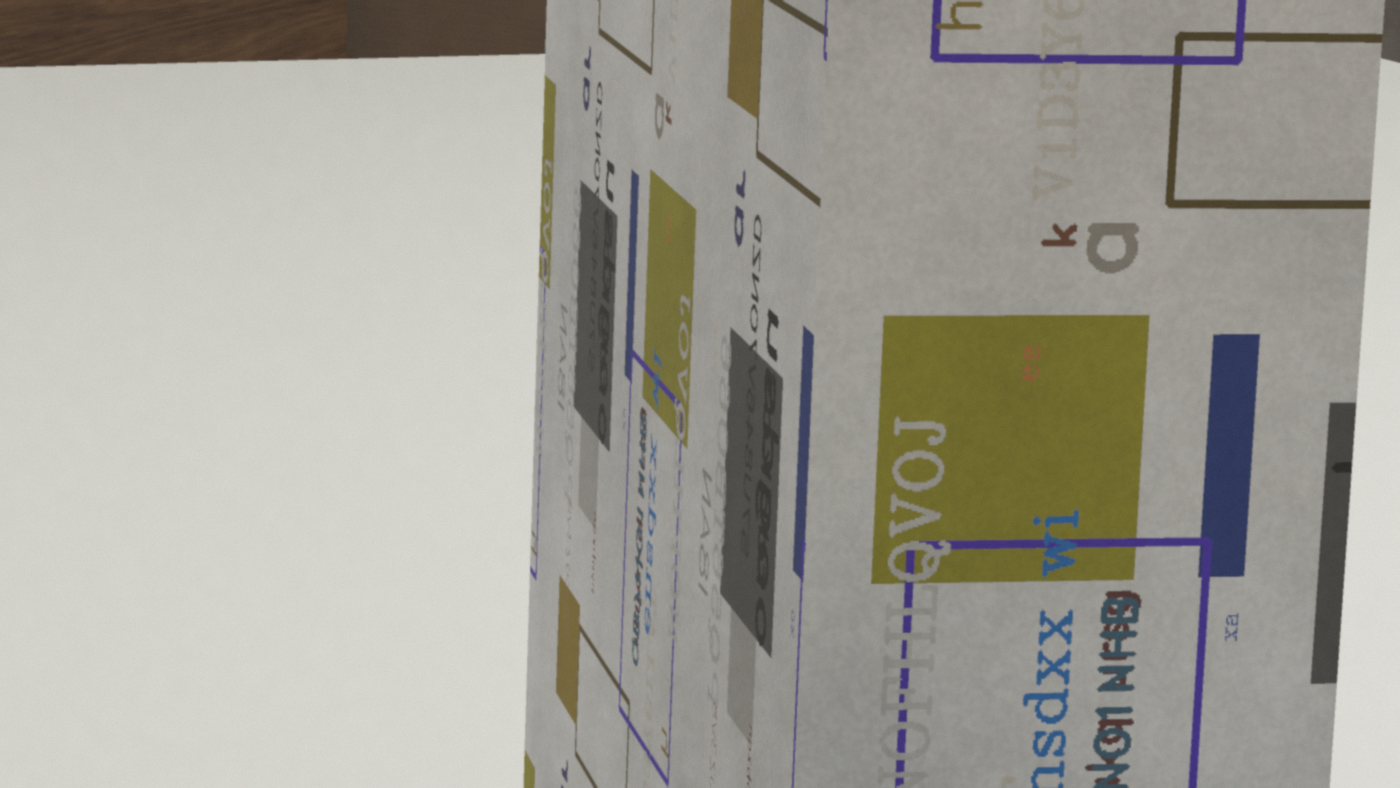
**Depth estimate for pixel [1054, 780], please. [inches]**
18.9

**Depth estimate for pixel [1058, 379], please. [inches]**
18.5

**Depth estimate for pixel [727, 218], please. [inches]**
20.0

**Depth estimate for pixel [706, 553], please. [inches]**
20.5

